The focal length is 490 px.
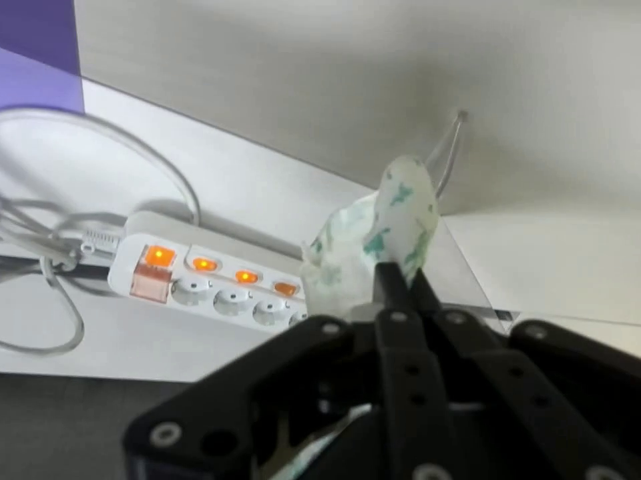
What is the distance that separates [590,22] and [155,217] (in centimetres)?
41.3

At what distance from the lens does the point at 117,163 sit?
1.391 ft

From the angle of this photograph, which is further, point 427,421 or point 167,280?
point 167,280

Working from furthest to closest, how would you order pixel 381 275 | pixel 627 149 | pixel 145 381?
pixel 145 381
pixel 627 149
pixel 381 275

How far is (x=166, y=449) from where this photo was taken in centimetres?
8.2

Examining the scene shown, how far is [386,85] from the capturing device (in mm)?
421

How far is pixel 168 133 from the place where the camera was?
1.363 ft

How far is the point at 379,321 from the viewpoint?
12.7 cm

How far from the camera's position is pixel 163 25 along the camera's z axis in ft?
1.199

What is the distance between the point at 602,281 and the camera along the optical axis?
624 mm

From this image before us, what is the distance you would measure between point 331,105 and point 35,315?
1.228 ft

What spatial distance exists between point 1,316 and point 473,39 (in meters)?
0.527

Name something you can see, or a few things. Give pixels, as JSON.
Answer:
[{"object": "cloth", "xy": [344, 267]}]

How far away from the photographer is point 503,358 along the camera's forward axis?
104mm

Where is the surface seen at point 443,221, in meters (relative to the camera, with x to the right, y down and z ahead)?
(0.128, -0.019, 0.512)

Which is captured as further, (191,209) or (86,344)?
(86,344)

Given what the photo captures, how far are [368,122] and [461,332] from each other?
13.44 inches

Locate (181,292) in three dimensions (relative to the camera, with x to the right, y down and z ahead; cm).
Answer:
(-13.5, 5.1, 47.2)
